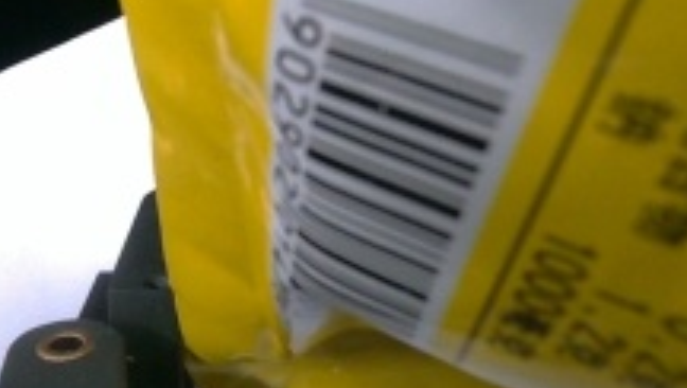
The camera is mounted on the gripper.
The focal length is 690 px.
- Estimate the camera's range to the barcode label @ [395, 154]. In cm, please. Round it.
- Somewhere near 5 cm.
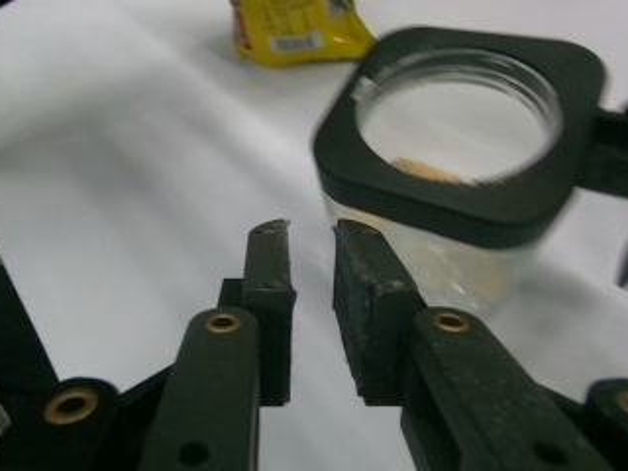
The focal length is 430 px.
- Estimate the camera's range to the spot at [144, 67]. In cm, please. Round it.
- Somewhere near 31 cm.
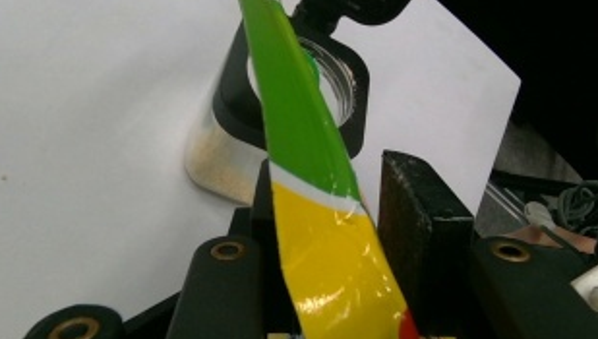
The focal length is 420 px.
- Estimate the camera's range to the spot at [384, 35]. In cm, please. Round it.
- Somewhere near 38 cm.
